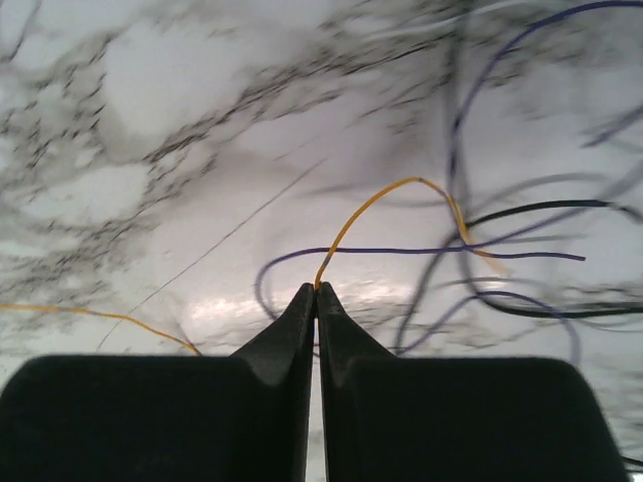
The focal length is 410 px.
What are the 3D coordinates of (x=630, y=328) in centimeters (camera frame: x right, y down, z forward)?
(14.6, 4.1, 18.8)

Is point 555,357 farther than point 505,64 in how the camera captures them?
Yes

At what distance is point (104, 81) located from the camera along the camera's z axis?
0.566 ft

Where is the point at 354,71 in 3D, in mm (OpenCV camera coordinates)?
(13, -67, 159)

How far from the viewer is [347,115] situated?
16.6 centimetres

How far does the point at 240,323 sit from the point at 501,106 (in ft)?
0.526

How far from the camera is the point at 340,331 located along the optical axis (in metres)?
0.096

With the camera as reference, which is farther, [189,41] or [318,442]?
[189,41]

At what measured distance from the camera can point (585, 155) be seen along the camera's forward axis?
6.32 inches

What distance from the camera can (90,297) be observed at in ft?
0.726

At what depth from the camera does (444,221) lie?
0.587 ft

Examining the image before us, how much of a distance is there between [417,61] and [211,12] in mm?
82

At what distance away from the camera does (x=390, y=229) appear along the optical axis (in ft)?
0.602

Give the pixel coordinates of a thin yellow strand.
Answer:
(369, 201)

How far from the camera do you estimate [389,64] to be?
0.513 ft

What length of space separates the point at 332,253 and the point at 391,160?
0.051 metres

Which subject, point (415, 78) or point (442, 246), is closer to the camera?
point (415, 78)

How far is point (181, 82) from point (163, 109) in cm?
1.5
